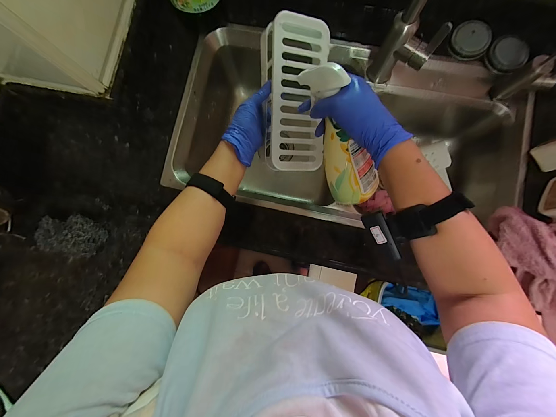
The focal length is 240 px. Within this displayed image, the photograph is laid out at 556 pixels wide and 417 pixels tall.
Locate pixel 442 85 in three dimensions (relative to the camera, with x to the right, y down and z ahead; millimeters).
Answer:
(386, -289, 551)

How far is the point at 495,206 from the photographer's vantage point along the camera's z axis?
525 millimetres

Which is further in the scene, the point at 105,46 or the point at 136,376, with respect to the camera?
the point at 105,46

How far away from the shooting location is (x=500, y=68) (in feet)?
1.700

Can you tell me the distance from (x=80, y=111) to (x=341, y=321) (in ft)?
2.145

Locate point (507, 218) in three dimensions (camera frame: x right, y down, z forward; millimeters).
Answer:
(448, 20, 458)

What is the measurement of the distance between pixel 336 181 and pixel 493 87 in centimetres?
50.4

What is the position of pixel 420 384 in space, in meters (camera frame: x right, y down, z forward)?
(0.088, 0.110, 0.146)

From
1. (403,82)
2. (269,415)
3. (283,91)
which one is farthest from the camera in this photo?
(403,82)

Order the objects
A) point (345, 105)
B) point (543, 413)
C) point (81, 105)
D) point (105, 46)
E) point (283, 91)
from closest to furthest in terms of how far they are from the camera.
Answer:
1. point (543, 413)
2. point (345, 105)
3. point (283, 91)
4. point (105, 46)
5. point (81, 105)

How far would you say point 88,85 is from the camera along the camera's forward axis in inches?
17.85

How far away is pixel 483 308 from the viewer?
227 mm

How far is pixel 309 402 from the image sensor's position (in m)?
0.140

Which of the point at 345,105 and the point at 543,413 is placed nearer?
the point at 543,413

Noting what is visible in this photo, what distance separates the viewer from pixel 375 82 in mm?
553

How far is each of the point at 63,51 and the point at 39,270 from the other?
0.441 metres

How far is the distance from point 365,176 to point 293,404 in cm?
29.7

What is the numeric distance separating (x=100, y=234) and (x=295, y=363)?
49.8 centimetres

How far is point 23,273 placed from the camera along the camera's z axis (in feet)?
1.662

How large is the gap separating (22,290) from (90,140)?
1.157ft

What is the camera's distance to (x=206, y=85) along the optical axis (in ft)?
1.898

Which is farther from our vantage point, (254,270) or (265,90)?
(254,270)

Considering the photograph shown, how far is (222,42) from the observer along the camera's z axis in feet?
1.829
